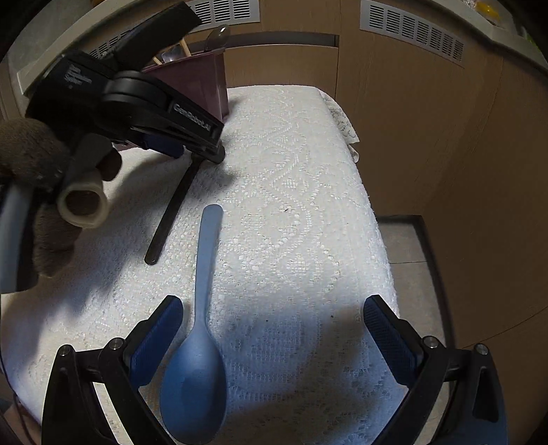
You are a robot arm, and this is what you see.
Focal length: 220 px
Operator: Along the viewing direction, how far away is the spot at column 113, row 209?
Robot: 17.4 cm from the camera.
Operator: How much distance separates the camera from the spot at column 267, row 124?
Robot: Close to 25.5 cm.
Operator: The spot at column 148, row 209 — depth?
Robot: The camera is 16.9 cm from the spot at column 148, row 209.
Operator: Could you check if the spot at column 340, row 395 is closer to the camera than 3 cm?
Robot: no
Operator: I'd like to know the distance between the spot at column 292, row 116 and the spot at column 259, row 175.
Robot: It comes to 13.9 cm.
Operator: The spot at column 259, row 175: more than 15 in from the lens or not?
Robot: no
